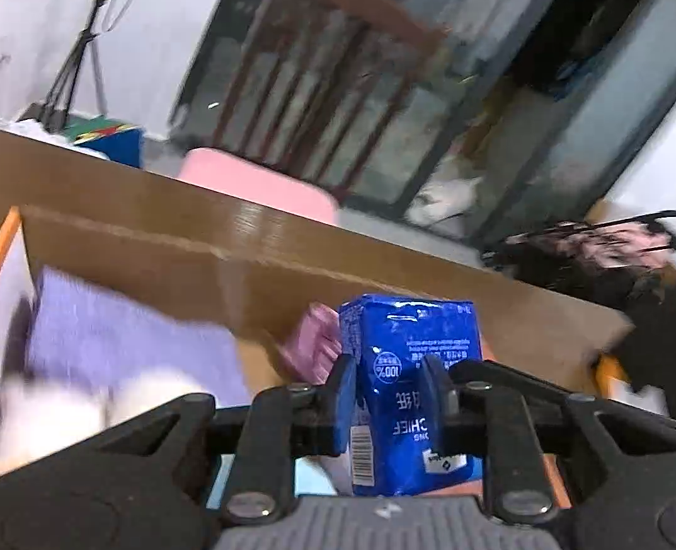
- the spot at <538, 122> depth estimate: 91.1 inches
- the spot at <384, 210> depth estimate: 89.5 inches
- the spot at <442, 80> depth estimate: 76.3 inches
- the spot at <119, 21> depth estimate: 53.2 inches
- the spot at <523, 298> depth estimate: 24.3 inches
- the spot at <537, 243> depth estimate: 85.4 inches
